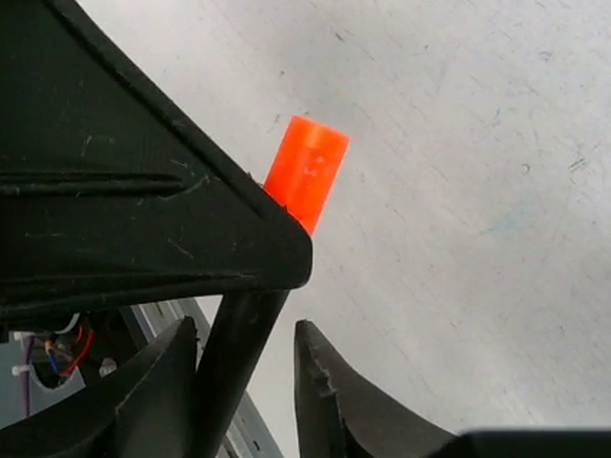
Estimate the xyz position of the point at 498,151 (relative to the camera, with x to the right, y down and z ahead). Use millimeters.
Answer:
(84, -33, 252)

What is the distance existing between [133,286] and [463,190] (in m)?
0.183

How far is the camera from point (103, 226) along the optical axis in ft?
0.363

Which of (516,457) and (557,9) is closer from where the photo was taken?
(516,457)

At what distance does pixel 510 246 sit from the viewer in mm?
243

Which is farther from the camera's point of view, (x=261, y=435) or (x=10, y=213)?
(x=261, y=435)

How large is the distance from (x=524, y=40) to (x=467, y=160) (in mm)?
55

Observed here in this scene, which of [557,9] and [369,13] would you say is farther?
[369,13]

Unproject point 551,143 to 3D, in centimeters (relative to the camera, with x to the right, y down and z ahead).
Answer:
(10.1, -3.5, 23.9)

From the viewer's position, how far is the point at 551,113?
24.1 centimetres

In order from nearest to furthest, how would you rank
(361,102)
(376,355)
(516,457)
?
(516,457) < (376,355) < (361,102)

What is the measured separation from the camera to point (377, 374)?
0.892 ft

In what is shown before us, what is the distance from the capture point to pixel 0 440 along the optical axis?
68mm

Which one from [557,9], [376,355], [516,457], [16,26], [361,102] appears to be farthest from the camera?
[361,102]

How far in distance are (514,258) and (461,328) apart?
38 millimetres

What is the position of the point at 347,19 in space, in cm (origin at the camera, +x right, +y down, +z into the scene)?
(2.2, -11.2, 31.2)

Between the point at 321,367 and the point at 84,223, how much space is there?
0.055m

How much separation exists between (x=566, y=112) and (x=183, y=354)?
19.0 cm

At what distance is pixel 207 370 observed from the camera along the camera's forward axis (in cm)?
13.6

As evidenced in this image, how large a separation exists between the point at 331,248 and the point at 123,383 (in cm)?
20.8

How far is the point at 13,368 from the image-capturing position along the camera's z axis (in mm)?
463

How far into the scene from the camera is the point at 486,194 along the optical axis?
0.830 feet

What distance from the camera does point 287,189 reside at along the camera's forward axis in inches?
5.03
